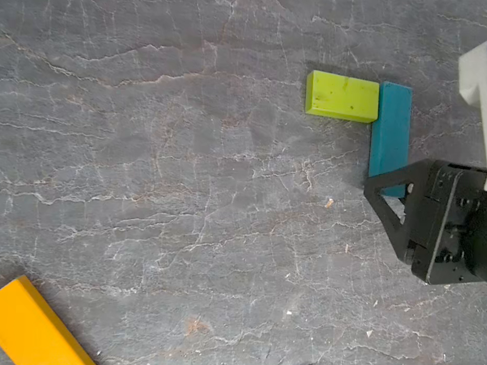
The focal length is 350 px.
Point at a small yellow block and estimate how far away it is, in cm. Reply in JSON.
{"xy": [339, 97], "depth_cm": 28.4}
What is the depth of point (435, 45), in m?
0.330
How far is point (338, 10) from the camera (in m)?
0.301
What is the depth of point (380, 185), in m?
0.268
